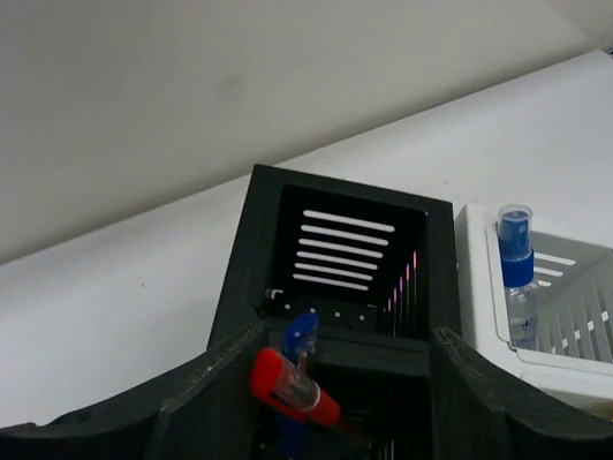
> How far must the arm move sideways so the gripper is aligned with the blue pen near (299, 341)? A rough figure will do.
About 2 centimetres to the left.
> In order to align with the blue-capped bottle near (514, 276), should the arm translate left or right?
For the blue-capped bottle near (514, 276), it's right.
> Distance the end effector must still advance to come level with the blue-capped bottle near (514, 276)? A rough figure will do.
About 7 centimetres along the axis.
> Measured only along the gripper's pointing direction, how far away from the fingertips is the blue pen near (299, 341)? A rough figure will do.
1 centimetre in the pointing direction.
